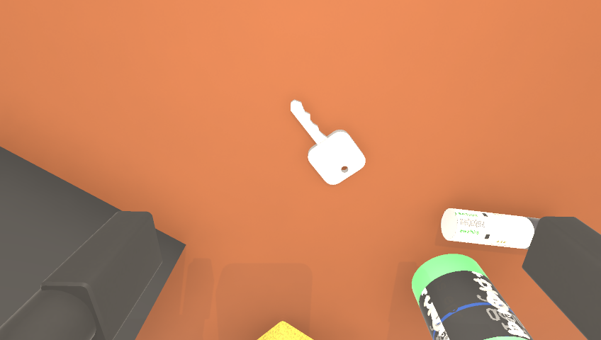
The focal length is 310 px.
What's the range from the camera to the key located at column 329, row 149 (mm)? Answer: 163 millimetres
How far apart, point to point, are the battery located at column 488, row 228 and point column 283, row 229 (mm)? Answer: 114 millimetres
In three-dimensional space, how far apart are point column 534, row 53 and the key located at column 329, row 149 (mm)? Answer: 106 millimetres
